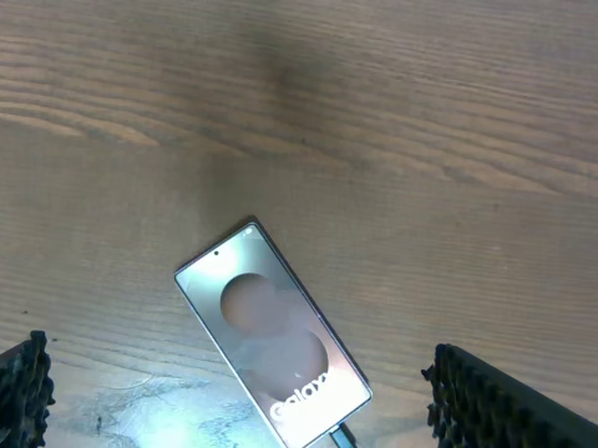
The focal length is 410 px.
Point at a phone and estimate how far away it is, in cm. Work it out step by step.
Position in the image: (270, 336)
Edges: (236, 377), (324, 318)
Size in pixels = sqrt((324 - 236)**2 + (377 - 318)**2) = 106 px
True size ~ 8.0 cm
Depth = focal length * true size / size in pixels = 410 * 8.0 / 106 = 30.9 cm
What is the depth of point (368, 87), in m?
0.354
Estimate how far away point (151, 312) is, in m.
0.314
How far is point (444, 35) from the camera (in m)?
0.367
